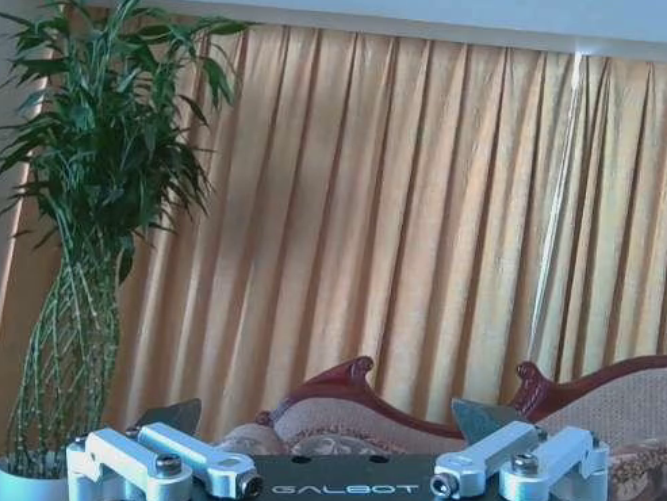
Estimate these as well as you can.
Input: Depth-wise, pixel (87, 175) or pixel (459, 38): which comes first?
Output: pixel (87, 175)
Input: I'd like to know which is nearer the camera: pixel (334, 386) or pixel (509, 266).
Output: pixel (334, 386)
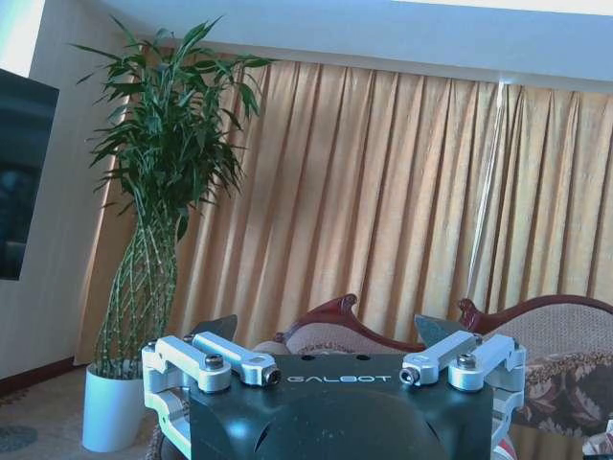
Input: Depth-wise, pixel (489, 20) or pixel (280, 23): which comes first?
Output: pixel (489, 20)
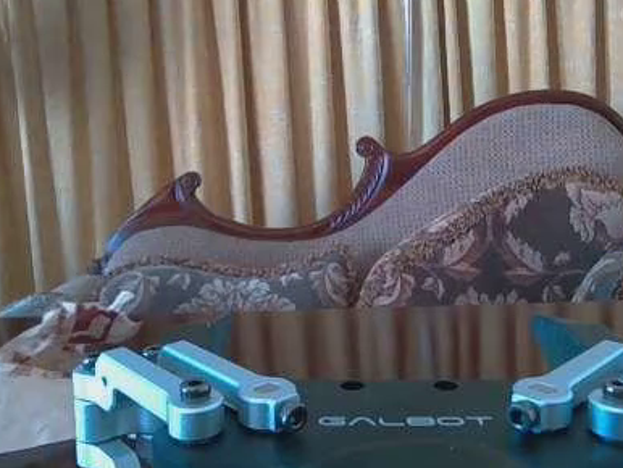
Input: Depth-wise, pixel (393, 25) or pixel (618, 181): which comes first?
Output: pixel (618, 181)
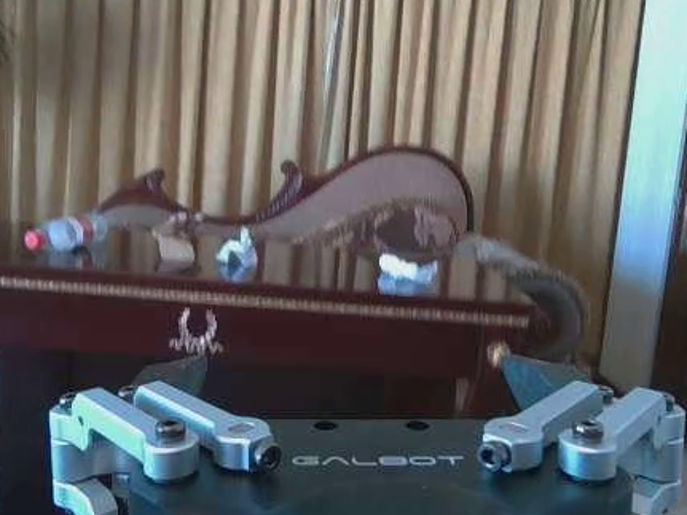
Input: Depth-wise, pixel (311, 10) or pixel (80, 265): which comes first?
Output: pixel (80, 265)
